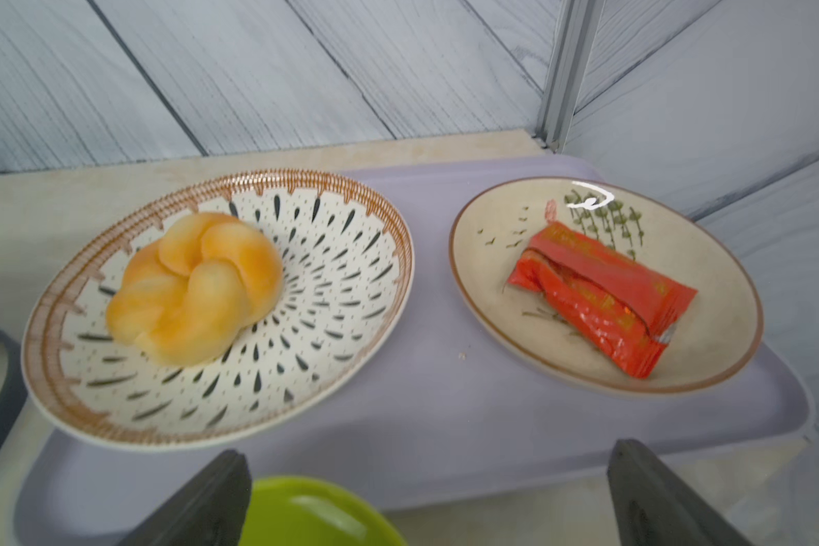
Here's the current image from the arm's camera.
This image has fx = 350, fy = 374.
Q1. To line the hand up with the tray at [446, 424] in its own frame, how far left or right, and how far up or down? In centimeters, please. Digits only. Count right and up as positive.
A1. (1.5, -5.7)

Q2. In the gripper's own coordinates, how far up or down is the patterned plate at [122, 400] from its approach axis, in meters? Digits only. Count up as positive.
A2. -0.040

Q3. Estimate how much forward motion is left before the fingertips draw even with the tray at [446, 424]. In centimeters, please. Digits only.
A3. 5.6

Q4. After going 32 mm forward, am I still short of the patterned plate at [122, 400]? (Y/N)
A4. Y.

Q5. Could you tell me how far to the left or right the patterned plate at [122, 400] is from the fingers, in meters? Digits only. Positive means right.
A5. -0.136

